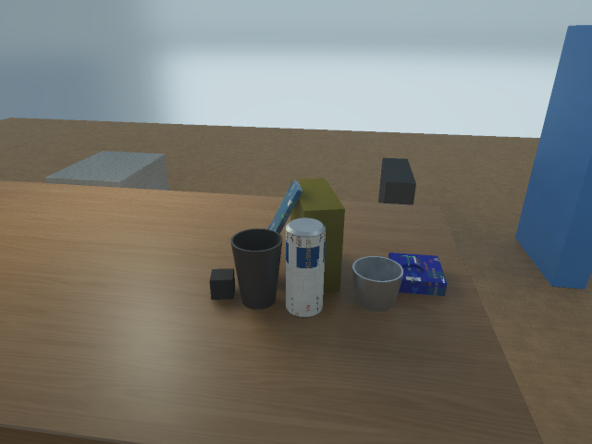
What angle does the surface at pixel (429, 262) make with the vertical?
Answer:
90 degrees.
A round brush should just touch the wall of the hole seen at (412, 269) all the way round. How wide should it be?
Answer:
4 cm.
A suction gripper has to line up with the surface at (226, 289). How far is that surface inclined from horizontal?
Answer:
90 degrees.
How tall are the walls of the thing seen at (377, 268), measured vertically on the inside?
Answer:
5 cm.
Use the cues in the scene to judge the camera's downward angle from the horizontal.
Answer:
25 degrees.
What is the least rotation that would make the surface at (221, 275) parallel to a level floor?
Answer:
0 degrees.
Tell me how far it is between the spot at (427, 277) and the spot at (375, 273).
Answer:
8 cm.
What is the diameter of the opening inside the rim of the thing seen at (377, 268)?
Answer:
7 cm.
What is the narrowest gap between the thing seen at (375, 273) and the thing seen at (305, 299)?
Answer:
5 cm.
